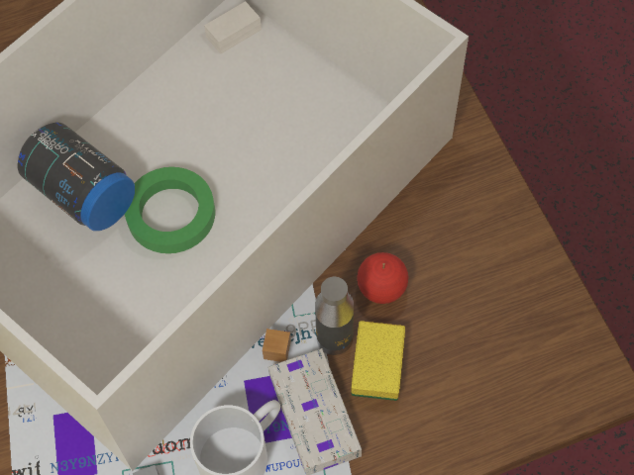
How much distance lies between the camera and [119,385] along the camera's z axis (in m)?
1.14

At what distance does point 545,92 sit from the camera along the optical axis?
2.28 m

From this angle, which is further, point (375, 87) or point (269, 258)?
point (375, 87)

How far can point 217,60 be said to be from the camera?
1584 mm

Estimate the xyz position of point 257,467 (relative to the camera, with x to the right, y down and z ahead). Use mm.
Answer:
(-67, 256, 1265)

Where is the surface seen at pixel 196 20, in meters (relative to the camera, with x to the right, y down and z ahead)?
(-0.170, -0.306, 1.605)

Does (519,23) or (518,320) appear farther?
(519,23)

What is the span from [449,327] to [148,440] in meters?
0.39

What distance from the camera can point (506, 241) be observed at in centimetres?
145.1

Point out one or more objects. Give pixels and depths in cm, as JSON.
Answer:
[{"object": "block", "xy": [233, 27], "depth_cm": 157.6}]

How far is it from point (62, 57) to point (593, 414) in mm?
775

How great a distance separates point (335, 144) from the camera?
1517 mm

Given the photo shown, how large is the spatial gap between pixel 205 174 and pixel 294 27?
254 mm

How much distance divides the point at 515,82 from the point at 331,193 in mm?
1116

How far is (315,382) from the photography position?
4.383 ft

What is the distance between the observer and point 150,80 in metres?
1.57

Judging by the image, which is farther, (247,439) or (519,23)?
(519,23)

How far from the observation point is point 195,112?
1545 millimetres
